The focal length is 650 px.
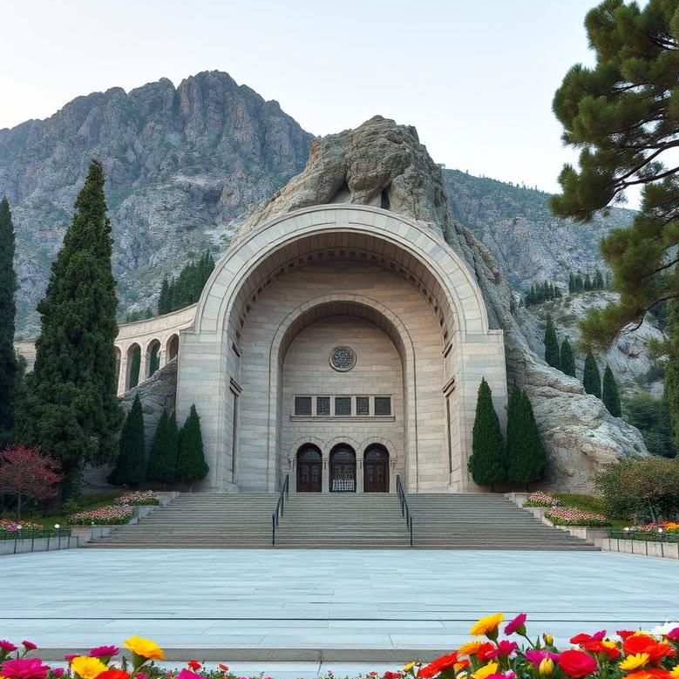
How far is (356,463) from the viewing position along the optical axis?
30.5m

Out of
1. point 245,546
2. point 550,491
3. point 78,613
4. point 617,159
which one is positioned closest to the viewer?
point 78,613

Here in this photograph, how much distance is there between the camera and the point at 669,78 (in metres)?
12.7

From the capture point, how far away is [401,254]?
28.4 meters

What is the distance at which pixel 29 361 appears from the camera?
55.3m

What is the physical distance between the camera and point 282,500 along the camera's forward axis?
2001 centimetres

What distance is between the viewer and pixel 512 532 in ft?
61.3

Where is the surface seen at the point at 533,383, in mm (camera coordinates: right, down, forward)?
(8113, 1838, 27131)

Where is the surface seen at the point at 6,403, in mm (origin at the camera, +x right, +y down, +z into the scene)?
(-12406, 2375, 23911)

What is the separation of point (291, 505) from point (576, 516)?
8.87 meters

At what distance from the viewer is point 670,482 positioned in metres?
18.2

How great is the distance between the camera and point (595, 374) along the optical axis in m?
47.2

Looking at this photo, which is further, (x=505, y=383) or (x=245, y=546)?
(x=505, y=383)

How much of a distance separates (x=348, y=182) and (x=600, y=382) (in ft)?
86.9

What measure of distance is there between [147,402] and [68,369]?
215 inches

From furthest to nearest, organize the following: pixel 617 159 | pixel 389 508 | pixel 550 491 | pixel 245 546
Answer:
pixel 550 491, pixel 389 508, pixel 245 546, pixel 617 159

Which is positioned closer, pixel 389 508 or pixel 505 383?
pixel 389 508

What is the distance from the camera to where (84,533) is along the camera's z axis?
1868 cm

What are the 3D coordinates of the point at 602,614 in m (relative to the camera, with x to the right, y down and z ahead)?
(2.71, 2.83, 6.61)

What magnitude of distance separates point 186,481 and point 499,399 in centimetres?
1260

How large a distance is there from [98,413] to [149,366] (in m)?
29.3

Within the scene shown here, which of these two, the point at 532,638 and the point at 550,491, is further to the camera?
the point at 550,491

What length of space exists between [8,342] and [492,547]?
19109mm
